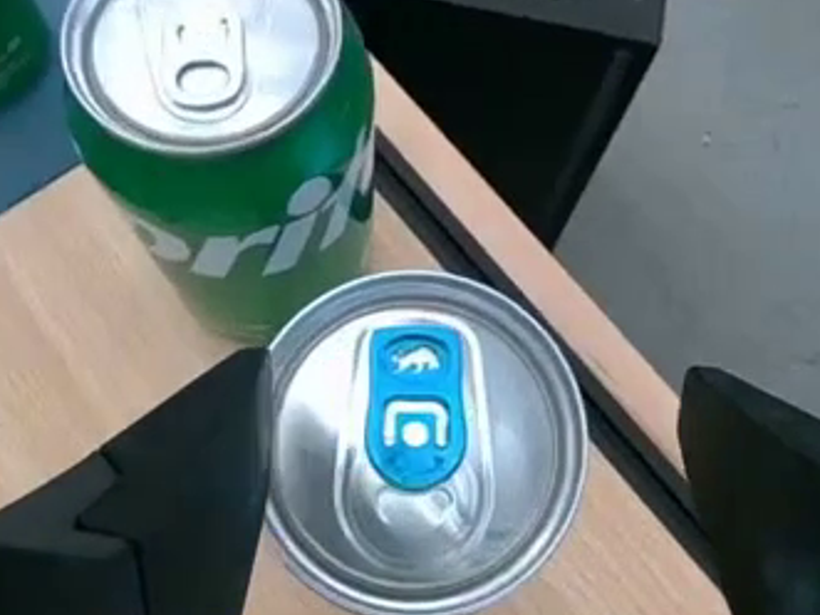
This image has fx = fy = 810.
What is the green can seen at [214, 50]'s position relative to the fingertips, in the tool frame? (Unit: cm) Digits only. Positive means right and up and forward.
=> (-4.9, +4.0, +6.1)
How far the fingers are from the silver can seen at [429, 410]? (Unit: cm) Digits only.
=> 2.0
